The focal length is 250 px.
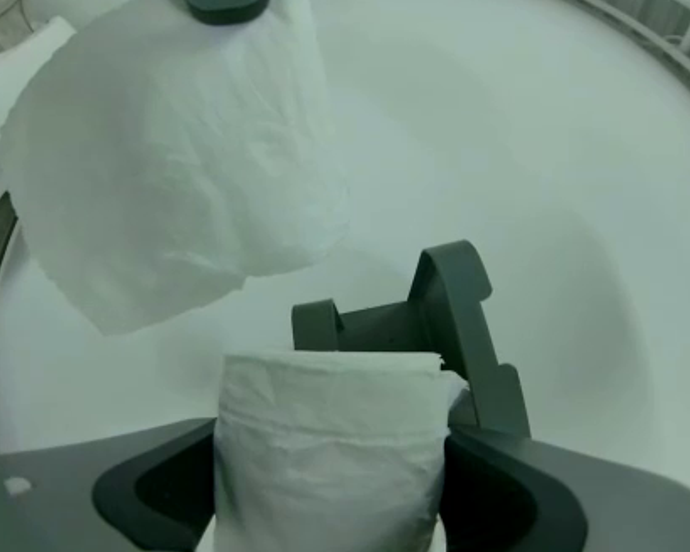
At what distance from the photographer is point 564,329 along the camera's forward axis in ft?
0.541

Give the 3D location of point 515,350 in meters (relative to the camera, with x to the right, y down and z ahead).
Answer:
(0.128, 0.053, 0.166)

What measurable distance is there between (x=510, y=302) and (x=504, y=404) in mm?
125

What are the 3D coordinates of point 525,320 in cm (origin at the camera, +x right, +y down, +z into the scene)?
(14.0, 3.2, 17.3)

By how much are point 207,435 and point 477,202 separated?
0.253m

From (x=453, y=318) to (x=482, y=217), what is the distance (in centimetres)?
15.5

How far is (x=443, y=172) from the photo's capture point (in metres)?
0.237

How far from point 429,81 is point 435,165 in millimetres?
180

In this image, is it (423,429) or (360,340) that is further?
(360,340)

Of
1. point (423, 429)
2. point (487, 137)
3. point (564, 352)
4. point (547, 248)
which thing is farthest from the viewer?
point (487, 137)

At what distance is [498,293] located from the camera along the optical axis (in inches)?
7.26

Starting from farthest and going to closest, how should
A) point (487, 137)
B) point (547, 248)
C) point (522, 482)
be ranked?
point (487, 137) → point (547, 248) → point (522, 482)

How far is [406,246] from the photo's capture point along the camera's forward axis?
0.211m

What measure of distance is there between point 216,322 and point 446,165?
269mm

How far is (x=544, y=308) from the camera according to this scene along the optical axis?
17.4cm

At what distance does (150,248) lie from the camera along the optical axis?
0.071m

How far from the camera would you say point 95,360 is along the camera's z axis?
0.216 m

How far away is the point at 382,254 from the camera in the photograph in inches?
8.37

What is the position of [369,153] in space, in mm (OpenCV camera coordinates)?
(27, -130, 260)

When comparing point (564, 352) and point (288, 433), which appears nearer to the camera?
point (288, 433)

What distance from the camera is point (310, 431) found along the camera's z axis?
52mm

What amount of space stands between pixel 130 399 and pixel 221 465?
244 mm

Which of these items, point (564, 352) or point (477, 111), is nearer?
point (564, 352)
